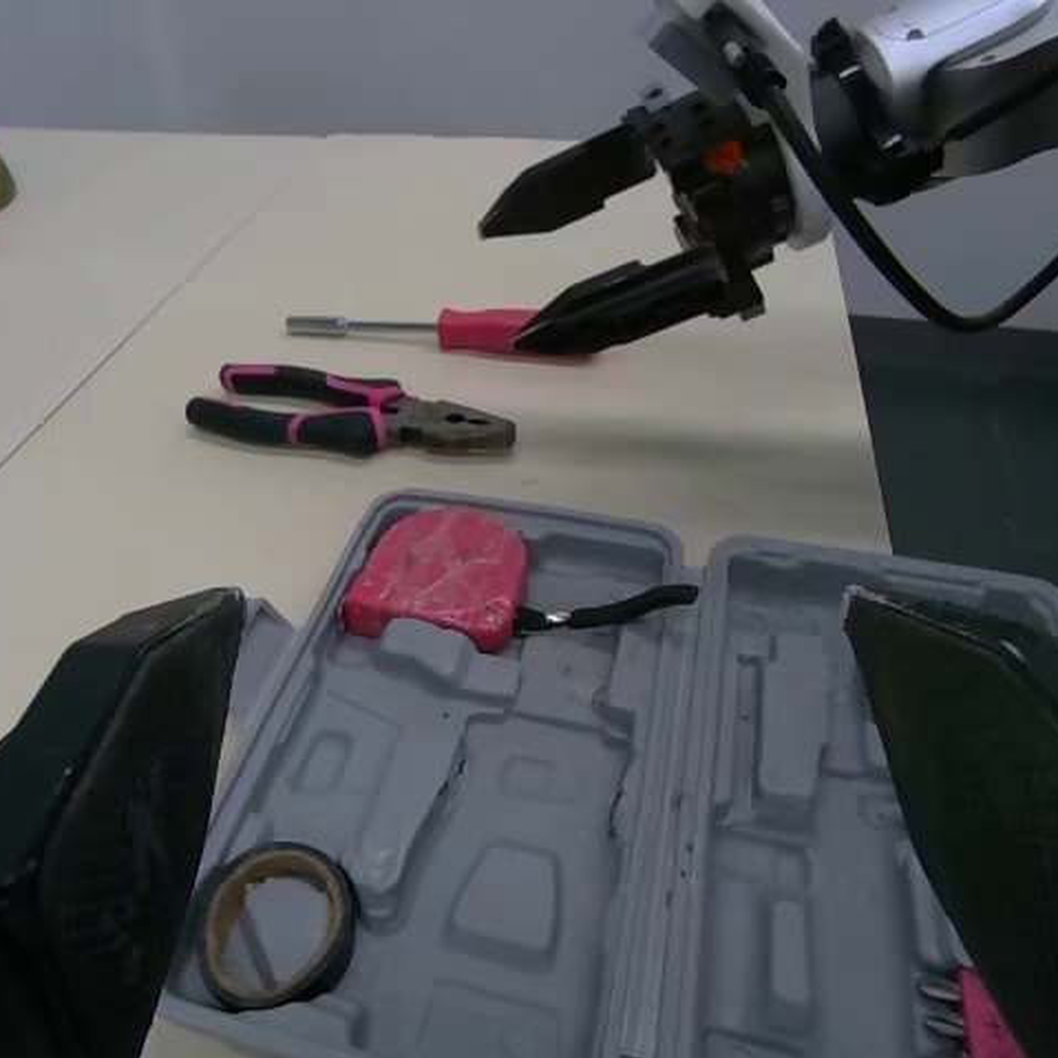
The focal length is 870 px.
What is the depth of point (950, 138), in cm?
27.2
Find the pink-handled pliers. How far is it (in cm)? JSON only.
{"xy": [376, 418], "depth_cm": 39.3}
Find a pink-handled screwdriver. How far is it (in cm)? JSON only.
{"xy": [460, 330], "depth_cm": 45.4}
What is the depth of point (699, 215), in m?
0.293
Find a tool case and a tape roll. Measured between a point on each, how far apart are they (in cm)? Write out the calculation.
Tool case: pixel (617, 840), depth: about 23.5 cm
Tape roll: pixel (219, 904), depth: about 22.8 cm
Gap across the image: about 10.7 cm
Depth gap = 23.5 - 22.8 = 0.7 cm
Straight-line distance = sqrt(gap across the image^2 + depth gap^2) = sqrt(10.7^2 + 0.7^2) = 10.7 cm
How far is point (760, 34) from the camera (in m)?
0.243
